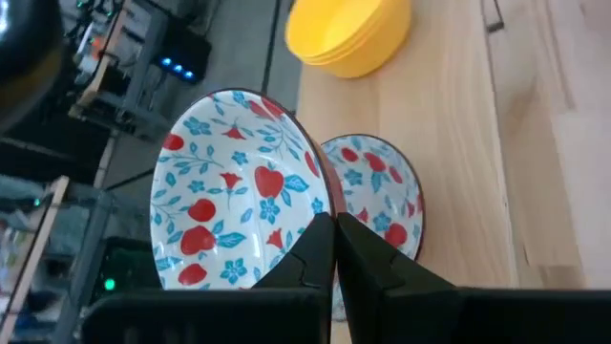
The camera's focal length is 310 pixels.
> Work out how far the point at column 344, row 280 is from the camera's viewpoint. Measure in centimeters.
It's about 9 cm away.
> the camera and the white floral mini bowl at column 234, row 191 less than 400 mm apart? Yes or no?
yes
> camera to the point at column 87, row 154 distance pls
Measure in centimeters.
Roughly 360 cm from the viewpoint.
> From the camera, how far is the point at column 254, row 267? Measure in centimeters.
Maybe 16 cm.
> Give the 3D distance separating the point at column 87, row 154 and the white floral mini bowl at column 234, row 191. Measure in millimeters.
My estimate is 4286 mm.
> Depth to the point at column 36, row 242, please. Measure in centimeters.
The camera is 204 cm from the point at column 36, row 242.
